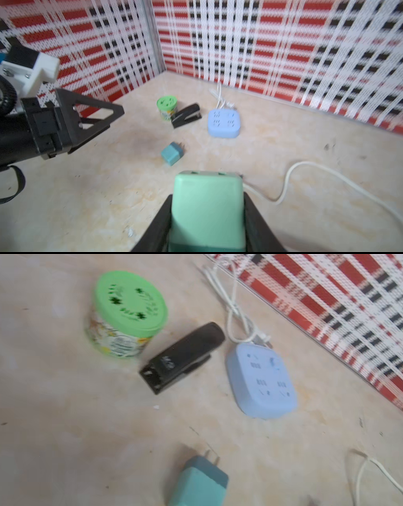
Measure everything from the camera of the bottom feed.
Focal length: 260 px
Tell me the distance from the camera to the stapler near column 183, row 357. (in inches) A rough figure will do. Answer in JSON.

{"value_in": 11}

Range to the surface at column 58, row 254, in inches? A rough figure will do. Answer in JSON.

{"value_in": 12}

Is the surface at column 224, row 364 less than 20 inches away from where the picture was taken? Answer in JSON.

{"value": true}

